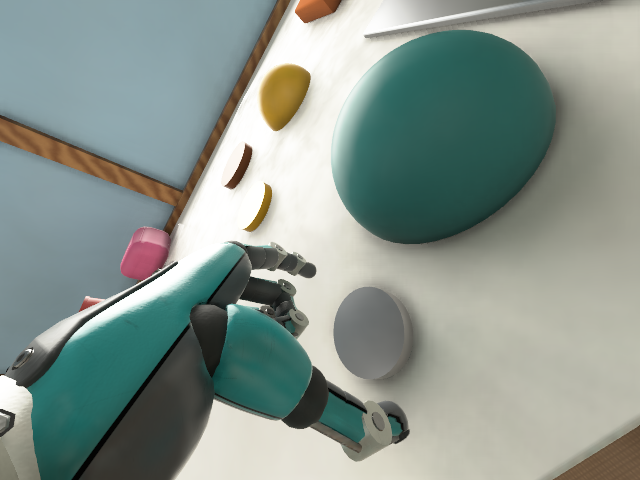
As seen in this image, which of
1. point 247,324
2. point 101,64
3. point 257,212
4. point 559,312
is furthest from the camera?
point 101,64

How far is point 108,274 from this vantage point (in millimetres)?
780

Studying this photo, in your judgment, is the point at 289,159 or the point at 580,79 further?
the point at 289,159

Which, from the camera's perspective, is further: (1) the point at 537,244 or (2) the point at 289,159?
(2) the point at 289,159

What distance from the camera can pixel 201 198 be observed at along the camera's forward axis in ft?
1.922

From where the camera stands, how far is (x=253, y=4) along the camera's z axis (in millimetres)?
571

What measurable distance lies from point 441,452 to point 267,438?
118 mm

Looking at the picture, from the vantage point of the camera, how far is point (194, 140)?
673 mm

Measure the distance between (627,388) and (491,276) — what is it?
4.3cm

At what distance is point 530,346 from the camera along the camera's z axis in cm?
8.3

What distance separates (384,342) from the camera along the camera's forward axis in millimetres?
113

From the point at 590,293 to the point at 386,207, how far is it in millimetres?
73

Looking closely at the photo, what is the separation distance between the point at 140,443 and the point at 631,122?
15.7 cm

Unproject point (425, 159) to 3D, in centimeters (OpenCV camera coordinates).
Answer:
(4.1, -3.1, 9.4)

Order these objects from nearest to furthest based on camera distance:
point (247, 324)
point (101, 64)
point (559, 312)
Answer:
point (247, 324)
point (559, 312)
point (101, 64)

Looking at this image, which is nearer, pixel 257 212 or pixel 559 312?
pixel 559 312

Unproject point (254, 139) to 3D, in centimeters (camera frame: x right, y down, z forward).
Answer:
(-11.2, -17.2, 41.4)

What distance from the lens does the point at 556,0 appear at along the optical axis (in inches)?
4.32

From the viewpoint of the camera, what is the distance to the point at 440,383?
9.9cm

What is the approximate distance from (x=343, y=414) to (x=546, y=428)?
0.065 m

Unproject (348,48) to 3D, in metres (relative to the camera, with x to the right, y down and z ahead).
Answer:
(0.031, -0.206, 0.261)

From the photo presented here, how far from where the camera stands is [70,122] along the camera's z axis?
55.9 centimetres

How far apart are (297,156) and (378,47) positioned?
0.401 ft
